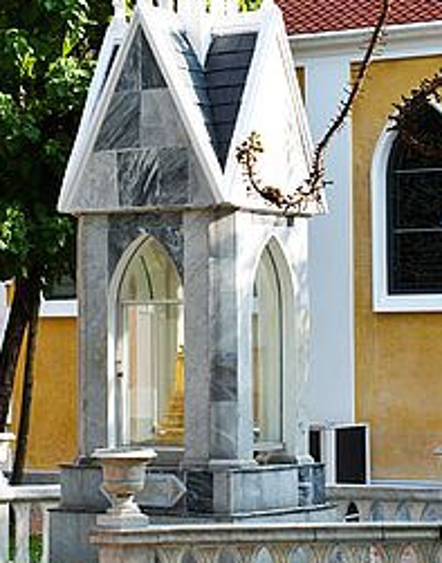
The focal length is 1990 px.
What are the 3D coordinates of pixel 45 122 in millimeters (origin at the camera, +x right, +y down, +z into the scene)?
(-2004, -1824, 22778)

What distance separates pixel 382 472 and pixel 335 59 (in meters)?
5.40

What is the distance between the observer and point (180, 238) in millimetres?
14527

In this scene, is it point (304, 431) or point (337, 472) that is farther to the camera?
point (337, 472)

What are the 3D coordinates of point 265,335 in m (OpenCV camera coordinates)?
(0.34, 0.41, 15.24)

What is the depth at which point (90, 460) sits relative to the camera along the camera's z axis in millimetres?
14838

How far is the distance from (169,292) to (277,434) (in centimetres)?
136

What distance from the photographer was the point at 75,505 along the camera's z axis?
14941mm

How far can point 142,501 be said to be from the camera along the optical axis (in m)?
14.5

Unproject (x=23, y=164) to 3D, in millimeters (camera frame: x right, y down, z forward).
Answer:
(-2227, -1316, 22436)

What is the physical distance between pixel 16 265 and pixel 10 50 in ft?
7.97

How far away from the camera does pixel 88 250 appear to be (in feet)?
49.3

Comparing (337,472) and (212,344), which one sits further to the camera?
(337,472)

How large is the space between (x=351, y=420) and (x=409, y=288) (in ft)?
6.12

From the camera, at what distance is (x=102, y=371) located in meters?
15.0

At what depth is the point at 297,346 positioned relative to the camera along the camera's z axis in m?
15.4

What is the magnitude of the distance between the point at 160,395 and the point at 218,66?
258 cm

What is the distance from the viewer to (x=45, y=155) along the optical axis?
2228 centimetres

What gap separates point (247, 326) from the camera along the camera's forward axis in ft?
47.5

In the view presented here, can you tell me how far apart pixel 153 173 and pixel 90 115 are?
0.77 m

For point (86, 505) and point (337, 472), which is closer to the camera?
point (86, 505)
